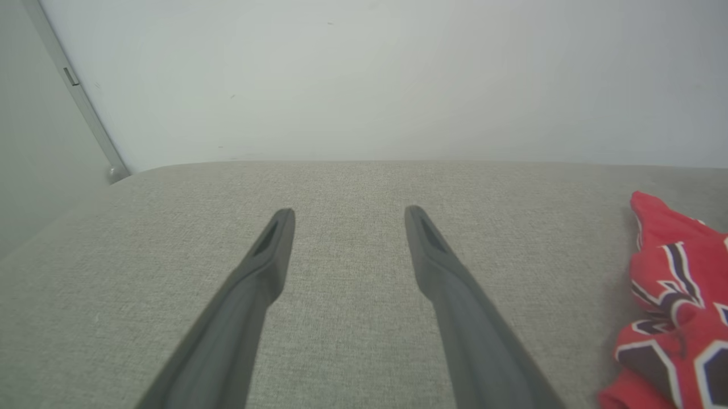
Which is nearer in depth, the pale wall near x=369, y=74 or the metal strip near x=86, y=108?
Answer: The pale wall
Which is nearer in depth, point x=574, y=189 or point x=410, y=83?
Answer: Point x=574, y=189
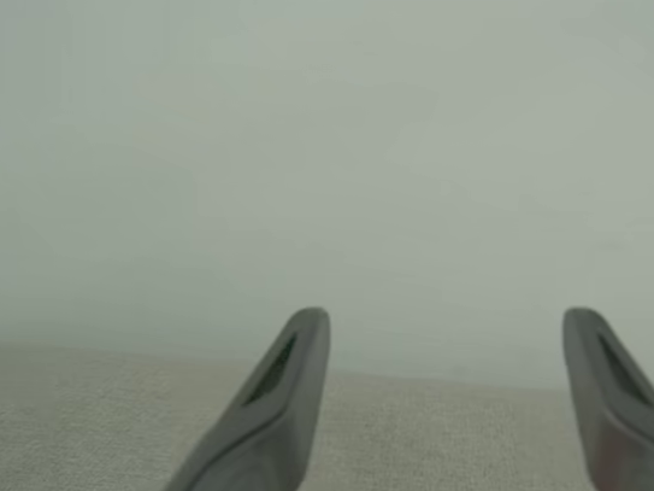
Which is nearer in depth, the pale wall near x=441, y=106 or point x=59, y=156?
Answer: The pale wall near x=441, y=106
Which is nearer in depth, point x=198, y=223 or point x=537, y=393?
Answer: Point x=537, y=393
